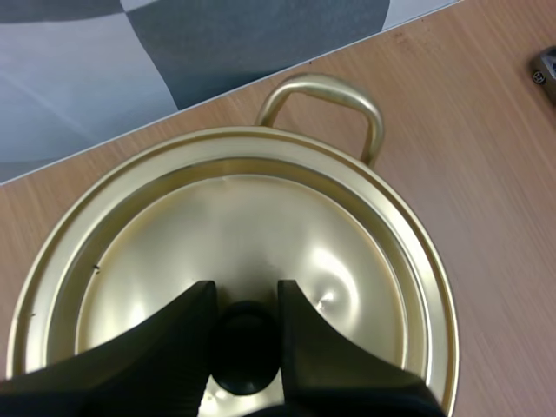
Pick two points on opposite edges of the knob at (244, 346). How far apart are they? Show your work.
Physical size ≈ 3.0 cm
Opposite edges: (244, 301), (244, 394)
Apparent size = 394 − 301 = 93 px
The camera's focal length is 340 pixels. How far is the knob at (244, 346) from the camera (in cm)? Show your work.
Distance = focal length × physical size / apparent size = 340 × 3.0 / 93 = 11.0 cm
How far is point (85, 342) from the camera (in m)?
0.134
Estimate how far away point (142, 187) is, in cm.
13.7
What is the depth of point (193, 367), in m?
0.095
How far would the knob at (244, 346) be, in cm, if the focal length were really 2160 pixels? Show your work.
Distance = focal length × physical size / apparent size = 2160 × 3.0 / 93 = 69.7 cm
